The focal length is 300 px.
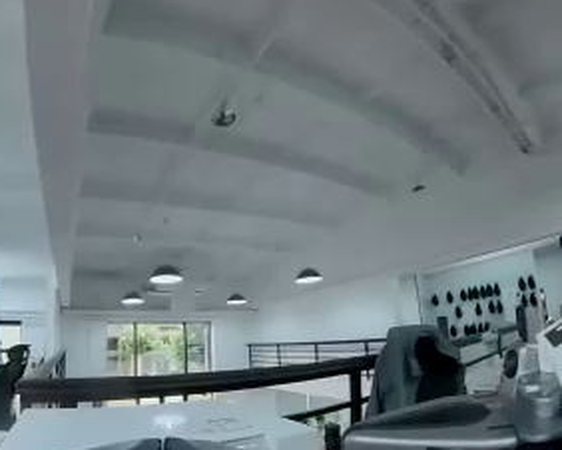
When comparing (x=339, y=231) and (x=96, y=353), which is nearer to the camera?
(x=96, y=353)

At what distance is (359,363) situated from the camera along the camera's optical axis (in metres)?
1.709

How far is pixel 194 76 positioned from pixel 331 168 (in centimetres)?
324.5

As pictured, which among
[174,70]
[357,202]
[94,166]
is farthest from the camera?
[357,202]

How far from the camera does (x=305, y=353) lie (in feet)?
25.436

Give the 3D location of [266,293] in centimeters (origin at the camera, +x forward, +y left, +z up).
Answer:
(843.7, 36.4, -189.6)

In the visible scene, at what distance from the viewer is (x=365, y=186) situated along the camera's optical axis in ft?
22.414

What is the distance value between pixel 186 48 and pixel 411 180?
5533mm

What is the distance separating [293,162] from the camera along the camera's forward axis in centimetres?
551.0

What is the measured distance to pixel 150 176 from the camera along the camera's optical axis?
16.356 feet

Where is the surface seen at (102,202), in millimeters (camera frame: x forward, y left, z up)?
(5182, 3345, 580)

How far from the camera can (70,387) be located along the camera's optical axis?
2.479ft

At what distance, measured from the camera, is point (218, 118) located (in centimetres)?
278.6

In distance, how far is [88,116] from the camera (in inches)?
134.55

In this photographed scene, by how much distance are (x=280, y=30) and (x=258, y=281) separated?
6.599 meters

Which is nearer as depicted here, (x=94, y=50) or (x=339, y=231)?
(x=94, y=50)

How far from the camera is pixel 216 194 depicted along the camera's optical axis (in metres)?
6.027

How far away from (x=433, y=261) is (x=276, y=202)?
410.6 centimetres

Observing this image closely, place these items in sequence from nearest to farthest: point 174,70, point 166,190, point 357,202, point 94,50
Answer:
point 94,50 → point 174,70 → point 166,190 → point 357,202

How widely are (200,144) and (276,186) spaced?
203.4 centimetres

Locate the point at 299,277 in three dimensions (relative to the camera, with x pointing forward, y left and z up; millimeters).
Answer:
(7230, -465, -1211)

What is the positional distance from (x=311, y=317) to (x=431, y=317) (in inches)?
130.86

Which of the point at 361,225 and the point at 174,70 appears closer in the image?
the point at 174,70
